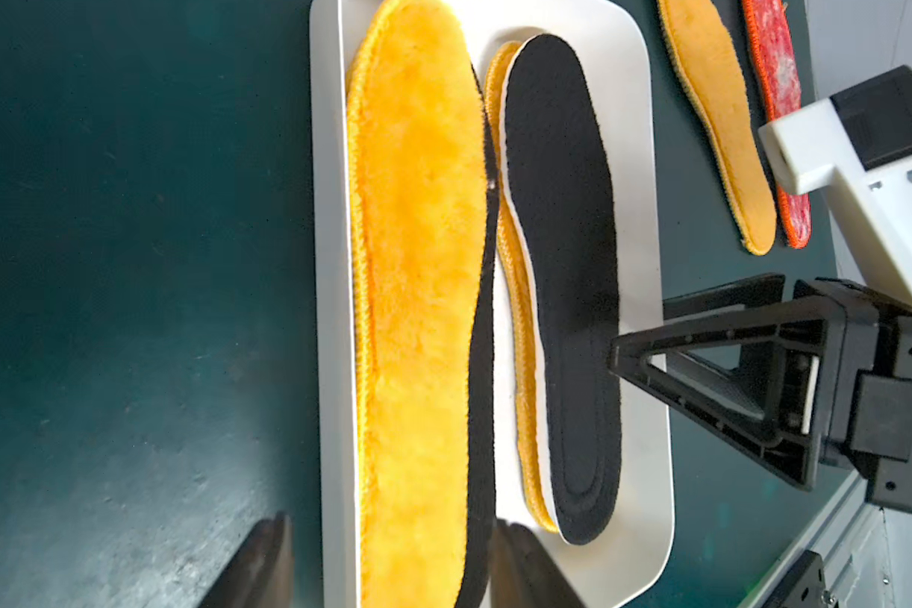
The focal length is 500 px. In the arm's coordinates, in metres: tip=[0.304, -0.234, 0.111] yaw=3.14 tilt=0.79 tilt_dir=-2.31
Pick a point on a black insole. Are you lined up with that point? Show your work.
Black insole: pixel (559, 177)
Going straight down, the gripper lands at: (241, 446)
Gap right in the image ≈ 0.145 m
Gap up in the image ≈ 0.105 m
Image right, in the arm's axes = (cos(yaw), sin(yaw)) = (cos(3.14), sin(3.14)) = (-1.000, 0.002)
Image up, in the arm's axes = (-sin(yaw), cos(yaw)) = (-0.002, -1.000)
Move = gap right · image right + gap up · image up = 0.145 · (-1.000, 0.002) + 0.105 · (-0.002, -1.000) = (-0.145, -0.105) m
Goal = tip + move = (0.304, -0.234) + (-0.145, -0.105) = (0.159, -0.339) m
Length of the move = √((-0.145)² + (-0.105)²) = 0.179 m
Lined up (within 0.02 m)? 0.179 ≥ 0.02, so no
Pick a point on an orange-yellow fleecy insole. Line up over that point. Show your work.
Orange-yellow fleecy insole: pixel (414, 100)
Going straight down, the gripper lands at: (241, 446)
Gap right in the image ≈ 0.054 m
Gap up in the image ≈ 0.119 m
Image right, in the arm's axes = (cos(yaw), sin(yaw)) = (cos(3.14), sin(3.14)) = (-1.000, 0.002)
Image up, in the arm's axes = (-sin(yaw), cos(yaw)) = (-0.002, -1.000)
Move = gap right · image right + gap up · image up = 0.054 · (-1.000, 0.002) + 0.119 · (-0.002, -1.000) = (-0.054, -0.119) m
Goal = tip + move = (0.304, -0.234) + (-0.054, -0.119) = (0.250, -0.353) m
Length of the move = √((-0.054)² + (-0.119)²) = 0.131 m
Lined up before the move (within 0.02 m)? 0.131 ≥ 0.02, so no
